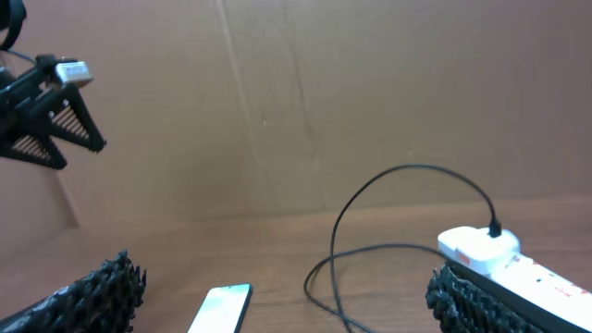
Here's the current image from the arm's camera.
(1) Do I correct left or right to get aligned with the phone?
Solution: I'd say left.
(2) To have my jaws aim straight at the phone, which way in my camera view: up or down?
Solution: Camera frame says down.
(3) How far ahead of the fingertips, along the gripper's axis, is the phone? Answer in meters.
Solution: About 0.241 meters.
